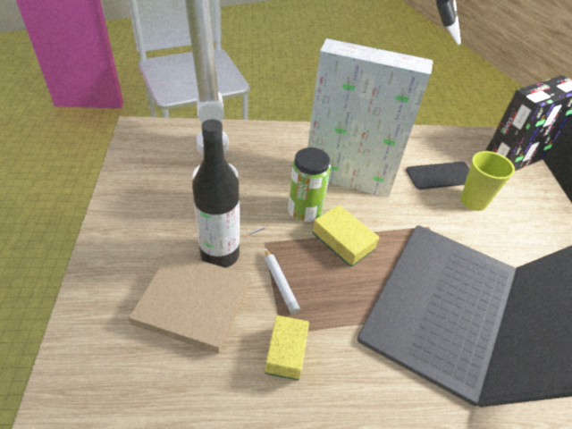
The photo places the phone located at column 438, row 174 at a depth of 1.061 m.
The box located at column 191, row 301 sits 0.769 m from the camera.
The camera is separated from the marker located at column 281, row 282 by 0.813 m.
